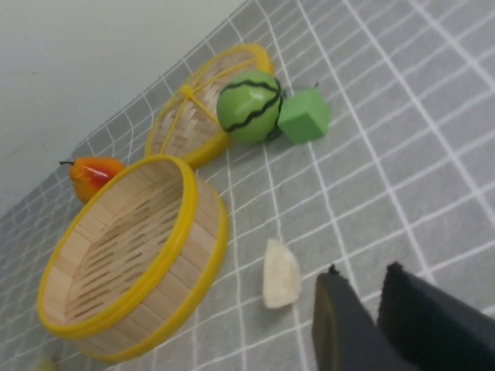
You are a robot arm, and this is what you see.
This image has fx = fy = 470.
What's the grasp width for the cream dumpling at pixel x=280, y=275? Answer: 3.2 centimeters
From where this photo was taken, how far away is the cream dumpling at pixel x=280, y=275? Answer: 37.1 centimeters
